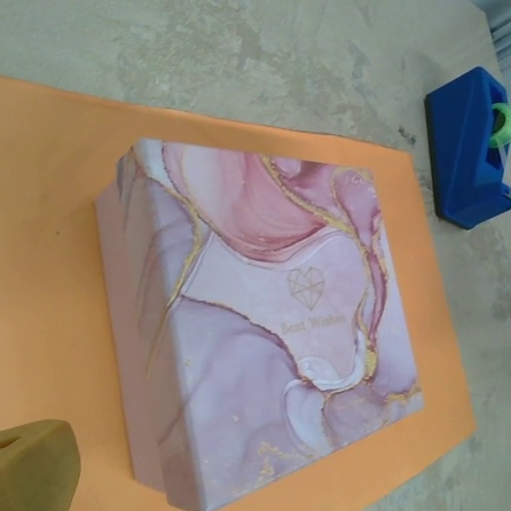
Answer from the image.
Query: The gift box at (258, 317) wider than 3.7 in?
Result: yep
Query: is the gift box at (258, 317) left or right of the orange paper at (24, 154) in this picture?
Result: right
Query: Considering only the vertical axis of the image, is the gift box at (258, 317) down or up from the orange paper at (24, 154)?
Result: down
